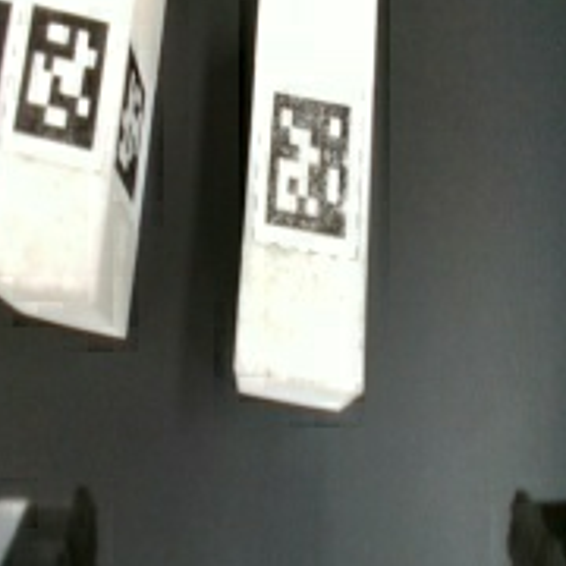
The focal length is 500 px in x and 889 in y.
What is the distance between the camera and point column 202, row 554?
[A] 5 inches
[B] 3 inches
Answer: [A] 5 inches
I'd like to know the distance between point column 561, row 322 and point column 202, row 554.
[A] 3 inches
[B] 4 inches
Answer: [B] 4 inches
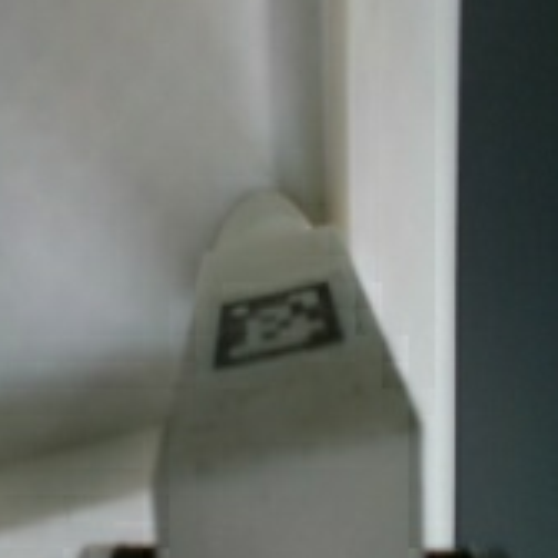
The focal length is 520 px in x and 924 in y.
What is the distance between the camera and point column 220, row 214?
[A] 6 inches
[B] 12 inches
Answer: [A] 6 inches
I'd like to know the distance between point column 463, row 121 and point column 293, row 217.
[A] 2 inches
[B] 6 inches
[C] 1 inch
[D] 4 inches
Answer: [A] 2 inches
